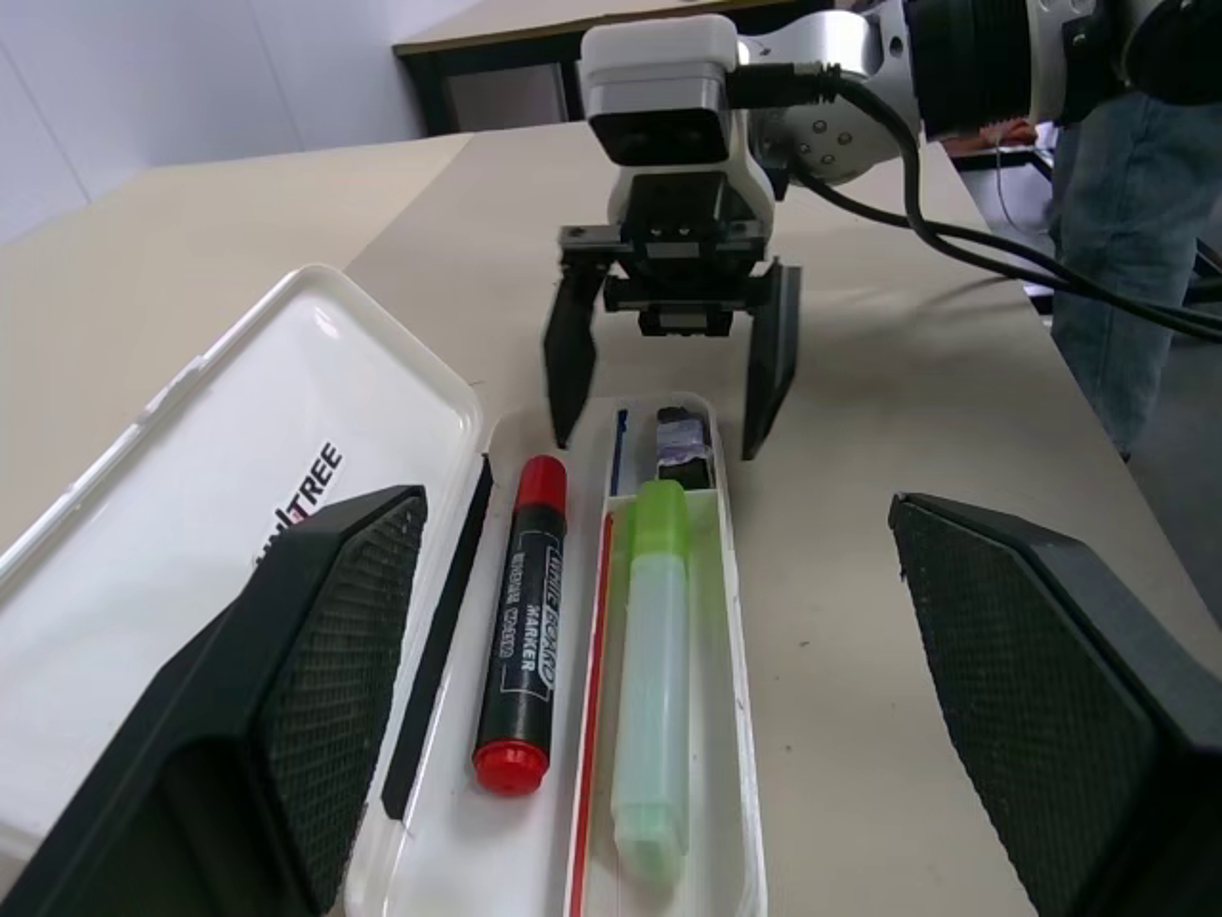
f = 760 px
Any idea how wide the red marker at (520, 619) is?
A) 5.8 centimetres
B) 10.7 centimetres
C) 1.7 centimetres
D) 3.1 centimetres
C) 1.7 centimetres
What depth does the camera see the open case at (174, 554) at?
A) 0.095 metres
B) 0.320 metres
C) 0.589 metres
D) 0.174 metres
D) 0.174 metres
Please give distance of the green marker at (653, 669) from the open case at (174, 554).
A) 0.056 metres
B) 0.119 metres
B) 0.119 metres
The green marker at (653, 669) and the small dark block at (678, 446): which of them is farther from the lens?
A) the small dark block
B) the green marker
A) the small dark block
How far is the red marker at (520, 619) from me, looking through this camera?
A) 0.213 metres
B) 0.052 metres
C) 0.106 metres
A) 0.213 metres
